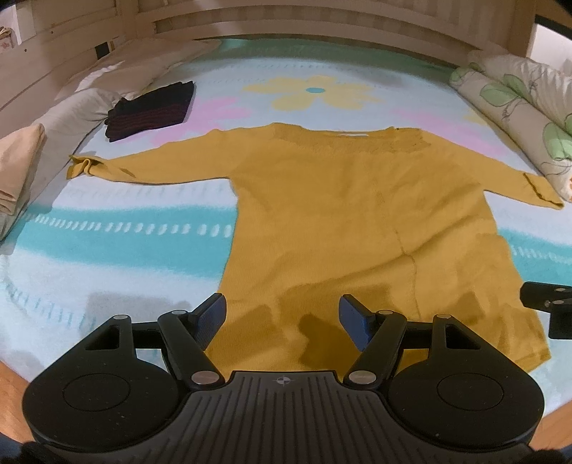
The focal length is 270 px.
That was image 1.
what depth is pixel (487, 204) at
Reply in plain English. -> Pixel (487, 204) sits about 32.0cm away.
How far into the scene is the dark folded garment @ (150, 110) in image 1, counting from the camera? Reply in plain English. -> Estimated at 49.3cm.
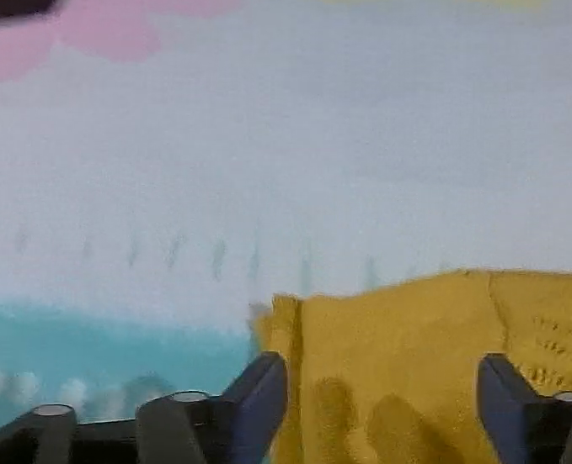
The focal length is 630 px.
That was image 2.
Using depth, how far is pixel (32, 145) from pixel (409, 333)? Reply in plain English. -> Roughly 22.4cm in a straight line.
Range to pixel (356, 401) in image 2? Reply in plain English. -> 21.2cm, roughly.
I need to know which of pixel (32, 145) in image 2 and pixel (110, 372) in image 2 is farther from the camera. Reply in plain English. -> Pixel (32, 145) in image 2.
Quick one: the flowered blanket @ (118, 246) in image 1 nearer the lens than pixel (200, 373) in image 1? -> No.
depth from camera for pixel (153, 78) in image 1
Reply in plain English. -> Looks like 64.5cm.
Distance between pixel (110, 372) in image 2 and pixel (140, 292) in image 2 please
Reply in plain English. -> Around 3.9cm, point to point.
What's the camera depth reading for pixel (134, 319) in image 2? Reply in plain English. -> About 24.8cm from the camera.
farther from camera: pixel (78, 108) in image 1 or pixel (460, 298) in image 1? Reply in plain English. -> Pixel (78, 108) in image 1 is further away.
